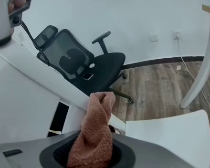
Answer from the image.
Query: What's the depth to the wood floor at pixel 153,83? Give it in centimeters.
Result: 80.8 centimeters
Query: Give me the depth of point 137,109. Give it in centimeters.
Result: 72.5 centimeters
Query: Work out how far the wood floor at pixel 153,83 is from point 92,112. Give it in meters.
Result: 0.932 meters
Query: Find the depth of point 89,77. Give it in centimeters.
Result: 63.7 centimeters
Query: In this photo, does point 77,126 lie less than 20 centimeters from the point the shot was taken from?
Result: Yes
